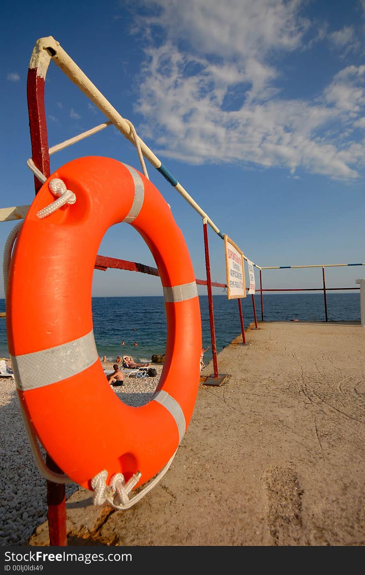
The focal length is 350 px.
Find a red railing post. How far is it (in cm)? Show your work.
Pixel: (44, 168)
Opposite edges: (33, 68), (57, 544)
Apparent span = sqrt((57 - 33)^2 + (544 - 68)^2) = 477 px
Real span ≈ 107.6 cm
Depth = focal length * real span / apparent span = 350 * 107.6 / 477 = 79.0 cm
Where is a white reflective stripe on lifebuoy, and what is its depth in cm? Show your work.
Pixel: (54, 363)
Opposite edges: (14, 377), (96, 348)
Apparent span = sqrt((96 - 14)^2 + (377 - 348)^2) = 87 px
Real span ≈ 16.4 cm
Depth = focal length * real span / apparent span = 350 * 16.4 / 87 = 66.0 cm
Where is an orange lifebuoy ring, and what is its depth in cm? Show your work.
Pixel: (68, 326)
Opposite edges: (86, 158), (110, 476)
Apparent span = sqrt((110 - 86)^2 + (476 - 158)^2) = 319 px
Real span ≈ 66.8 cm
Depth = focal length * real span / apparent span = 350 * 66.8 / 319 = 73.3 cm
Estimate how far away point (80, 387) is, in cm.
69.5
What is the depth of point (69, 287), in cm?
70.4
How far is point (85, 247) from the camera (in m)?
0.751
